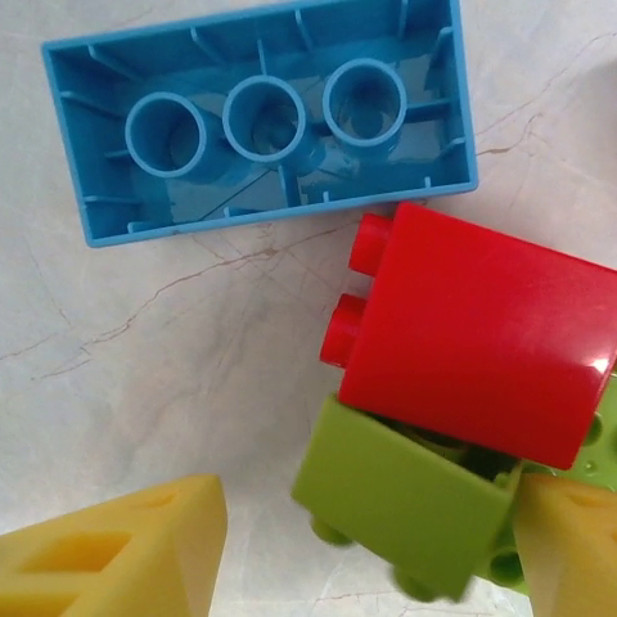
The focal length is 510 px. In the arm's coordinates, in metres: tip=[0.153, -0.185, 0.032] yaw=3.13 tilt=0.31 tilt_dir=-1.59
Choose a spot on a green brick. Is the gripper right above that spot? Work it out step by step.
Green brick: pixel (377, 489)
Going straight down, the gripper lands at: (369, 501)
Error right in the image ~ 0.001 m
Error up in the image ~ 0.009 m
Image right, in the arm's axes = (cos(yaw), sin(yaw)) = (cos(3.13), sin(3.13)) = (-1.000, 0.012)
Image up, in the arm's axes = (-sin(yaw), cos(yaw)) = (-0.012, -1.000)
Move = error right * image right + error up * image up = 0.001 * (-1.000, 0.012) + 0.009 * (-0.012, -1.000) = (-0.001, -0.009) m
Goal = tip + move = (0.153, -0.185) + (-0.001, -0.009) = (0.152, -0.194) m
Length of the move = sqrt((-0.001)**2 + (-0.009)**2) = 0.009 m
Lined up (within 0.02 m)? 0.009 < 0.02, so yes
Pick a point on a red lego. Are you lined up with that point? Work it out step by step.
Red lego: pixel (485, 339)
Going straight down, the gripper lands at: (369, 501)
Error right in the image ~ 0.017 m
Error up in the image ~ 0.033 m
Image right, in the arm's axes = (cos(yaw), sin(yaw)) = (cos(3.13), sin(3.13)) = (-1.000, 0.012)
Image up, in the arm's axes = (-sin(yaw), cos(yaw)) = (-0.012, -1.000)
Move = error right * image right + error up * image up = 0.017 * (-1.000, 0.012) + 0.033 * (-0.012, -1.000) = (-0.017, -0.033) m
Goal = tip + move = (0.153, -0.185) + (-0.017, -0.033) = (0.136, -0.218) m
Length of the move = sqrt((-0.017)**2 + (-0.033)**2) = 0.037 m
Lined up (within 0.02 m)? 0.037 >= 0.02, so no
